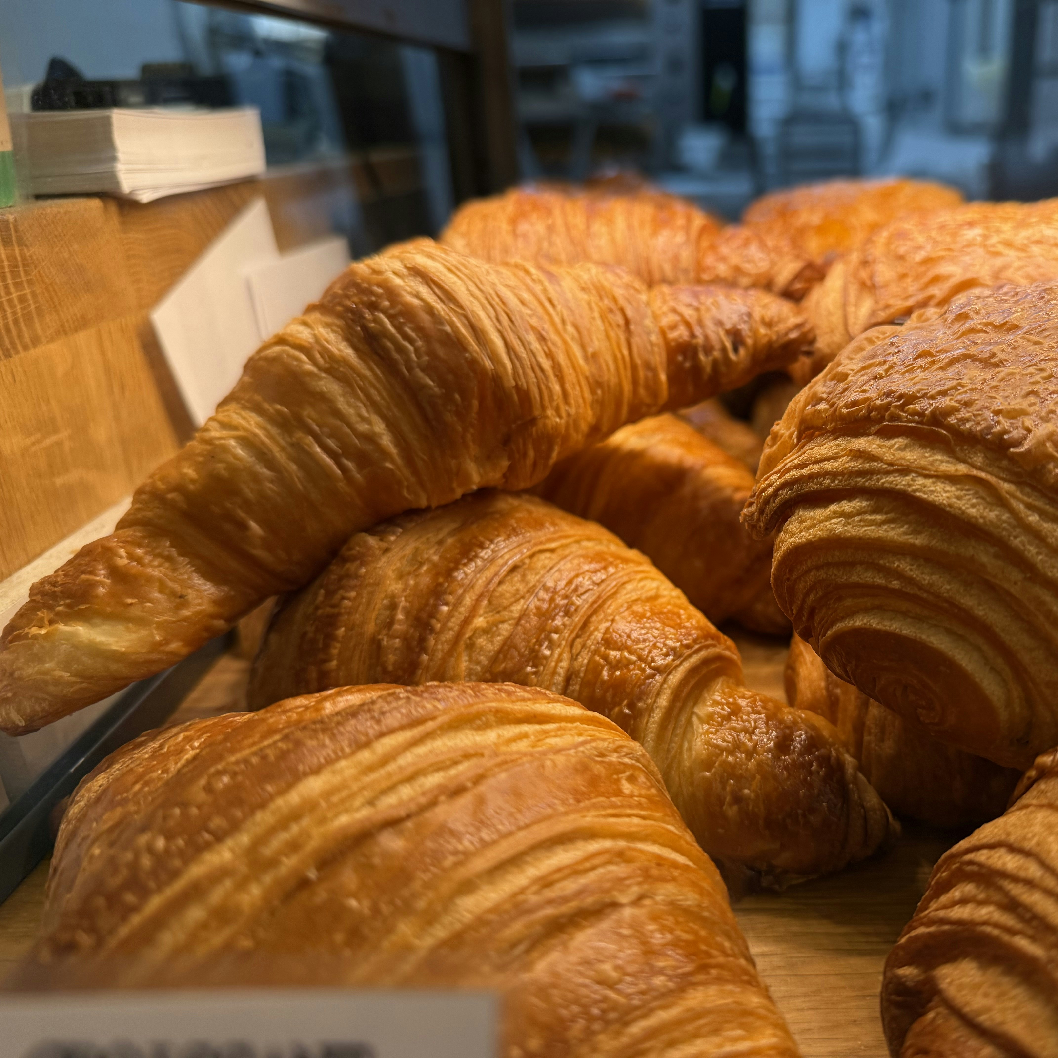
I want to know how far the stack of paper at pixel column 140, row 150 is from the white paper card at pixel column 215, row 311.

7.1 centimeters.

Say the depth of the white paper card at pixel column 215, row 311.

47.4 centimeters.

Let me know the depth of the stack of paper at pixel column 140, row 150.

41.6 centimeters.

